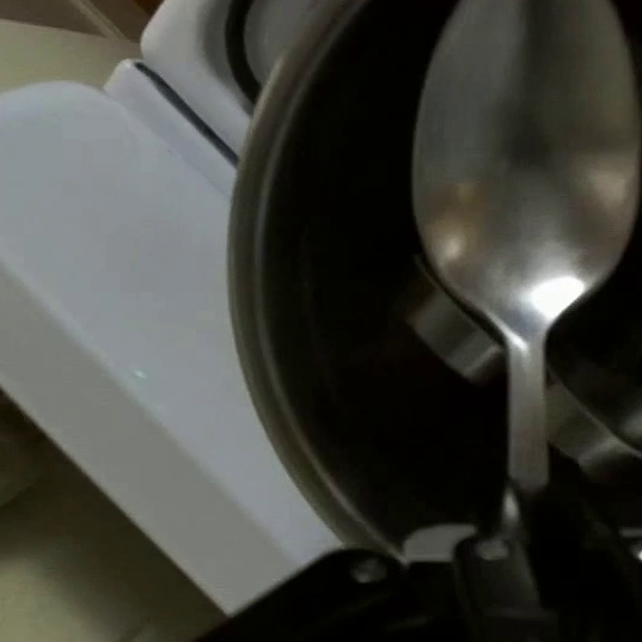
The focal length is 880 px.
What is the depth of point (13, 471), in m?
0.31
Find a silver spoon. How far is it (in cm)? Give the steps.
Pixel: (526, 136)
Edge pixels: (423, 245), (625, 245)
Size in pixels = 625 - 423 = 202 px
Actual size ≈ 3.8 cm
Distance = focal length * actual size / size in pixels = 880 * 3.8 / 202 = 16.6 cm
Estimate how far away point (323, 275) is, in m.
0.23
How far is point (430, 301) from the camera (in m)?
0.23
